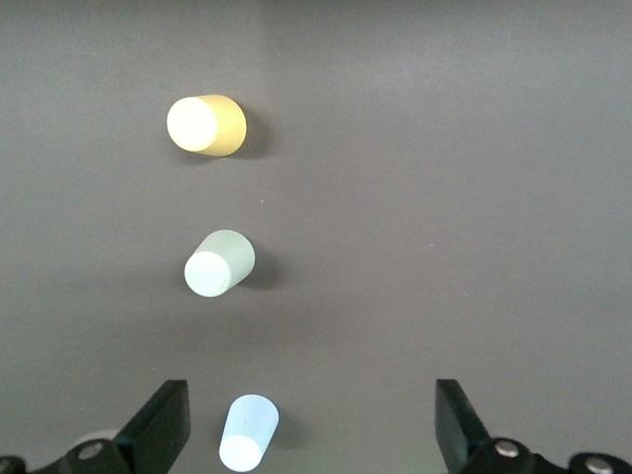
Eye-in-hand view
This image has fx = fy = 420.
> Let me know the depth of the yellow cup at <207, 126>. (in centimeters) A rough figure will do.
46 centimeters
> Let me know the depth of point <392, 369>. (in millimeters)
603 millimeters
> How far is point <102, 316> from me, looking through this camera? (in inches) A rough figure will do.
24 inches
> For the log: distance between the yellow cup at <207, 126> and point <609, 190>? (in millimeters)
502 millimeters
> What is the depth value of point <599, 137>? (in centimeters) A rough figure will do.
51 centimeters
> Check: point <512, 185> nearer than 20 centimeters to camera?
no
